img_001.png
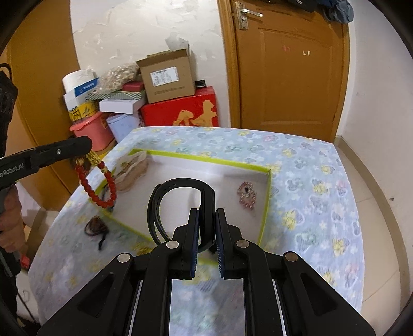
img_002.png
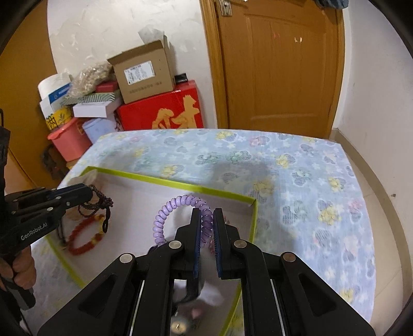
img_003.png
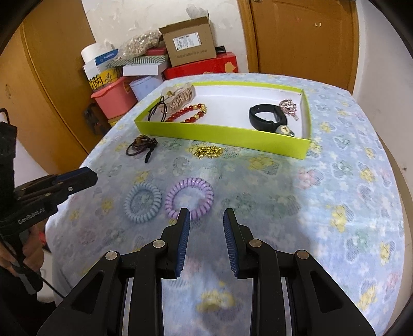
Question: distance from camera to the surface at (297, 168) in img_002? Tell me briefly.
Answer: Somewhere near 20.2 cm.

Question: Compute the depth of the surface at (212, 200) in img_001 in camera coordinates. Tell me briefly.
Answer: Approximately 12.0 cm.

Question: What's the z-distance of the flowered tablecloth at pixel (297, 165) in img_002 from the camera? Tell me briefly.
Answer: It's roughly 20.5 cm from the lens.

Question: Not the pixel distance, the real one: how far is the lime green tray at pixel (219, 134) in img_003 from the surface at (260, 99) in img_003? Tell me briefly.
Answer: Roughly 14.6 cm.

